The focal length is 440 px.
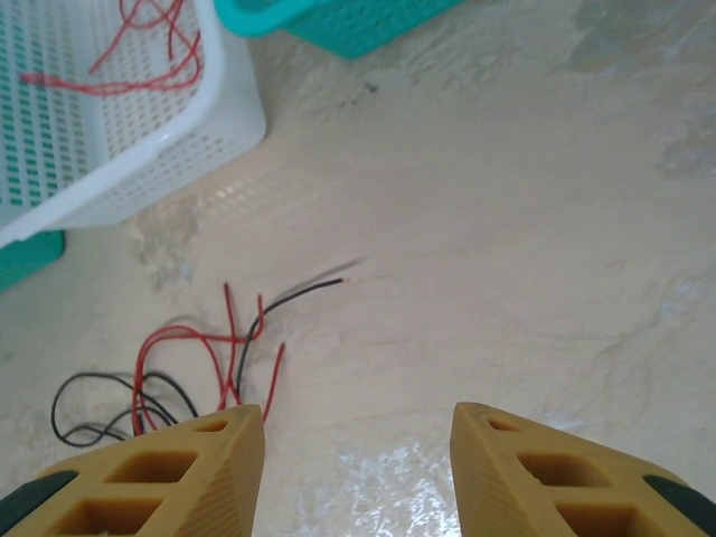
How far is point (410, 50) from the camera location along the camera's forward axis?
1.032 ft

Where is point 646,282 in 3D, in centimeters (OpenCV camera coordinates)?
(16.0, 0.9, 24.0)

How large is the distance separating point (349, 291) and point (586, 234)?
0.508 feet

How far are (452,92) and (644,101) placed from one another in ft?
0.372

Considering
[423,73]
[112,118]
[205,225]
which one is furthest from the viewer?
[112,118]

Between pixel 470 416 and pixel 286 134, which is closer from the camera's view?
pixel 470 416

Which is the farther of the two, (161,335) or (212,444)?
(161,335)

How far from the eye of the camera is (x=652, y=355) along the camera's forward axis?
0.769 feet

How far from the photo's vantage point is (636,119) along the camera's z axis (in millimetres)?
250

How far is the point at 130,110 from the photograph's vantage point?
0.424 metres

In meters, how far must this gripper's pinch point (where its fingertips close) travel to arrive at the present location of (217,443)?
0.032

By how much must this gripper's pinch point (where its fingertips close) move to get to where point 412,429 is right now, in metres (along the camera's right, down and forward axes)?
(0.036, 0.072, 0.190)

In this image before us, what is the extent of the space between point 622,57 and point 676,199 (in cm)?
9.0

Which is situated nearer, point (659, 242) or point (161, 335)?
point (659, 242)

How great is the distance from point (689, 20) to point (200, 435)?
31.9cm

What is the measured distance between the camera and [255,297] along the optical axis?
346mm

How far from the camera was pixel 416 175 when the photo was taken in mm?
302

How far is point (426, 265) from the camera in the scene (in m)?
0.292

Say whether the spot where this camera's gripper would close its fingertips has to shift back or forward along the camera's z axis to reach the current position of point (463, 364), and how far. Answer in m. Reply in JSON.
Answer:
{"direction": "forward", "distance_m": 0.181}

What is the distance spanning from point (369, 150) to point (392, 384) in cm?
16.5

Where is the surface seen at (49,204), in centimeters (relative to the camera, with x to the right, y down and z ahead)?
(-20.9, -4.2, 29.9)

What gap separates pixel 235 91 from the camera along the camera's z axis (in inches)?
11.79

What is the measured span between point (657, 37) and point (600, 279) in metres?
0.143

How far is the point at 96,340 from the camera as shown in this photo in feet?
1.370

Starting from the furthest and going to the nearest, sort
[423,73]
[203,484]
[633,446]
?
[423,73], [633,446], [203,484]

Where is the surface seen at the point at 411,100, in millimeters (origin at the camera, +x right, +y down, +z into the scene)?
(39, -117, 310)

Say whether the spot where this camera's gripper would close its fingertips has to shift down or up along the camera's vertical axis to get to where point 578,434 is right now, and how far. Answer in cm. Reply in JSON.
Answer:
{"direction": "down", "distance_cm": 6.1}
